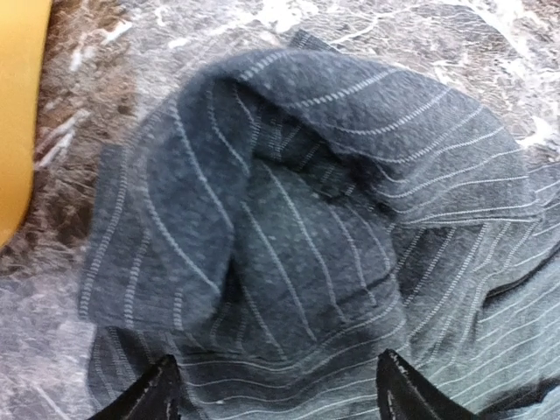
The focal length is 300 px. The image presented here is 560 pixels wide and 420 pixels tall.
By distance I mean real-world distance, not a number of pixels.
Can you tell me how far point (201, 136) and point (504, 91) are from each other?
0.195m

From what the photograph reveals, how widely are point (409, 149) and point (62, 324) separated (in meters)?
0.168

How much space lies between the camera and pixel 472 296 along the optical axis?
0.373ft

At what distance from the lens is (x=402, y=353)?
0.098 m

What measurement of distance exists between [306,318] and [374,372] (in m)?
0.045

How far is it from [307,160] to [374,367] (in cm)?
7.8

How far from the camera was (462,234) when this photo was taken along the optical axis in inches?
4.11

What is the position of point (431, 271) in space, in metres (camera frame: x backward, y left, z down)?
(-0.104, -0.062, 0.024)

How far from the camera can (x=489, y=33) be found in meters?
0.146

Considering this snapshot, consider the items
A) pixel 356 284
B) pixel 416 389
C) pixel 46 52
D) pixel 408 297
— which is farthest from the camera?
pixel 46 52

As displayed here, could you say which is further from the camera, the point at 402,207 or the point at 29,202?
the point at 29,202

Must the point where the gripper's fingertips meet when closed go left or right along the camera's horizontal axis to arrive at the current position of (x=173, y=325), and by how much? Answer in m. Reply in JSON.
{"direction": "left", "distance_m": 0.024}

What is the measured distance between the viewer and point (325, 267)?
8.0 cm

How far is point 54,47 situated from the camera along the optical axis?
132mm

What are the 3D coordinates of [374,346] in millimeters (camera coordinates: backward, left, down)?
(-92, -35, 46)

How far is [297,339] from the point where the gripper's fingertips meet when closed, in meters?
0.022

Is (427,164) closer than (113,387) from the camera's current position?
Yes

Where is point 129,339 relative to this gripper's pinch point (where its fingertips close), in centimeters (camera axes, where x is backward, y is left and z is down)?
(-1.9, 6.4, 0.2)

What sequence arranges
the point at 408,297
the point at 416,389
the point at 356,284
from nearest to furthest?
the point at 416,389 < the point at 356,284 < the point at 408,297

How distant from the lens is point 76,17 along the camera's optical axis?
13.4 cm

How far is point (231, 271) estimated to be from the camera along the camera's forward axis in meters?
0.071

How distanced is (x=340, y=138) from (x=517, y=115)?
0.164 m

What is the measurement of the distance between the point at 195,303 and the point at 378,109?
58 millimetres

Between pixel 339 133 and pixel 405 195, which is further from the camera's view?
pixel 405 195

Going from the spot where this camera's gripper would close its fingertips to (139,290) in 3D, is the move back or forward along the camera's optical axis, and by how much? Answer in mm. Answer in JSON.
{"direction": "back", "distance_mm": 31}

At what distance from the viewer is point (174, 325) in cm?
6.0

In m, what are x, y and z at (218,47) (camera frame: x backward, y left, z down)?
(-0.135, 0.027, -0.083)
